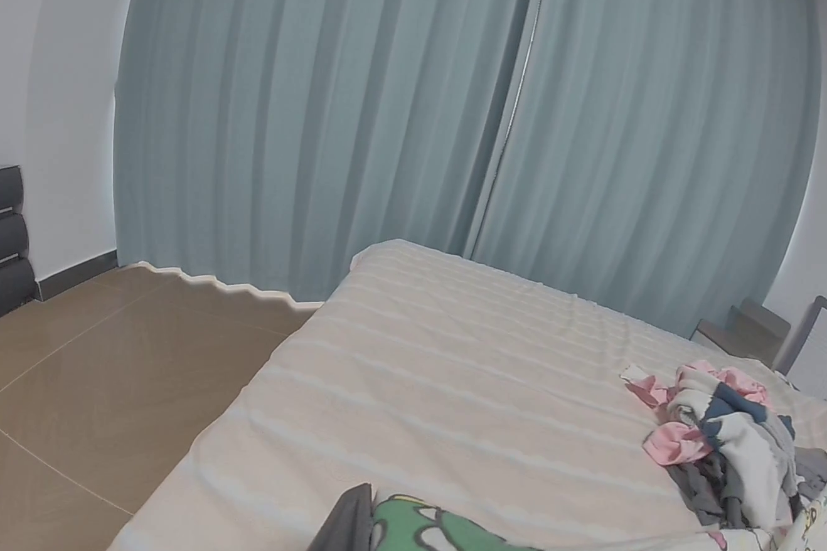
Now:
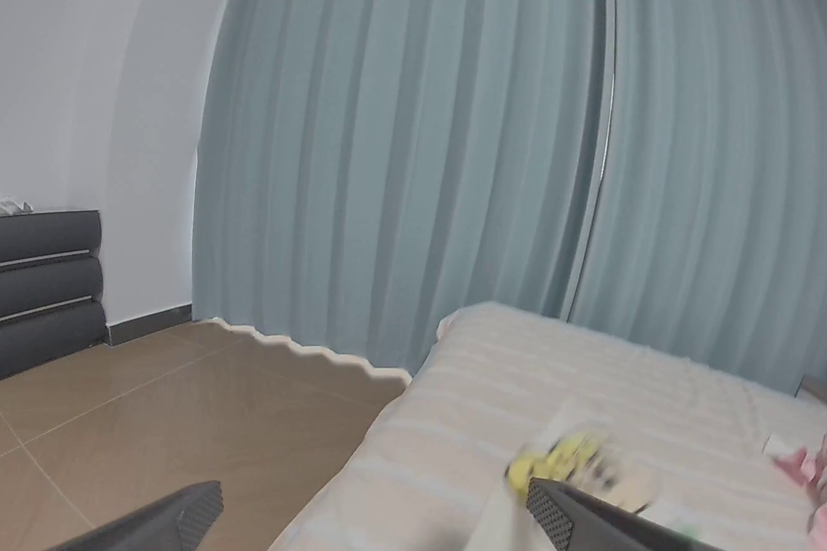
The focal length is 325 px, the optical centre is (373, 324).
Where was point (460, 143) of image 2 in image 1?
[376, 87]
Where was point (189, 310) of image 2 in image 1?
[114, 256]
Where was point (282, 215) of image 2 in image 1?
[202, 156]
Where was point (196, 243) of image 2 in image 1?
[116, 188]
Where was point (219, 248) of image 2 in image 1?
[140, 191]
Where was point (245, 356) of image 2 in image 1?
[173, 297]
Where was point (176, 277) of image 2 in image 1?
[99, 223]
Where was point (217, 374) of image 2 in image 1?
[148, 317]
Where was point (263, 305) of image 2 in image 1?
[188, 248]
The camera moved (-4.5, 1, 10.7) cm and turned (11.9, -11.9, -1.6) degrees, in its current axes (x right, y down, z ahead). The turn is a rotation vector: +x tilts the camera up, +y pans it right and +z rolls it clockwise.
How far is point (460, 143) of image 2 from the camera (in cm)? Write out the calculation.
In image 1: (376, 87)
Lens distortion: too large to triangulate
Estimated depth: about 101.8 cm
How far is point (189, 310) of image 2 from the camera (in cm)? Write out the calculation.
In image 1: (114, 256)
Lens distortion: too large to triangulate
Estimated depth: about 151.4 cm
